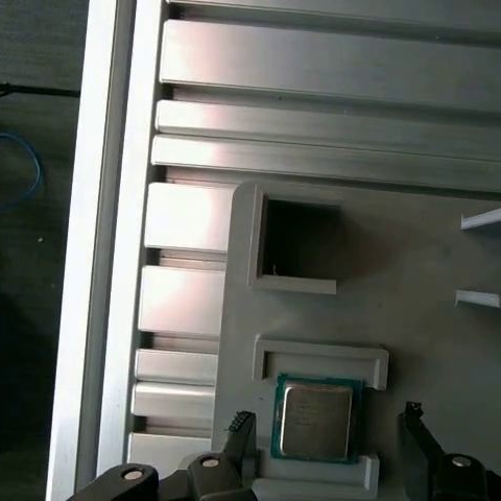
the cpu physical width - 36 millimetres
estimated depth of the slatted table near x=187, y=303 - 196 millimetres
